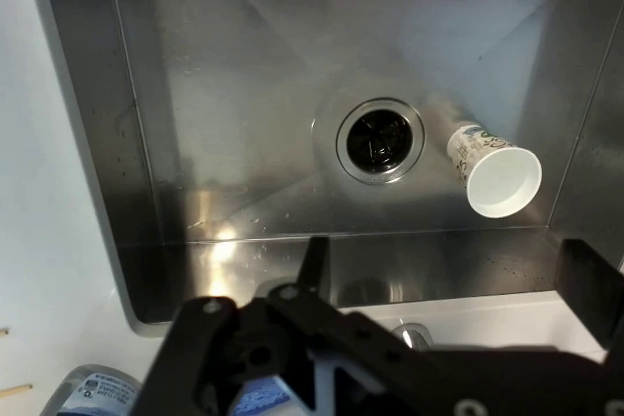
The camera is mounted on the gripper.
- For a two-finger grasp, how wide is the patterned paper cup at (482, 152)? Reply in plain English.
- 82 millimetres
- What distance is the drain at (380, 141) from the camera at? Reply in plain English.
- Depth: 564 millimetres.
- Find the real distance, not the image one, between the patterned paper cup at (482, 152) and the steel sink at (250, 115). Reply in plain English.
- Straight line: 272 millimetres.
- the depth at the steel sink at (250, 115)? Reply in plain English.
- Somewhere near 503 millimetres.
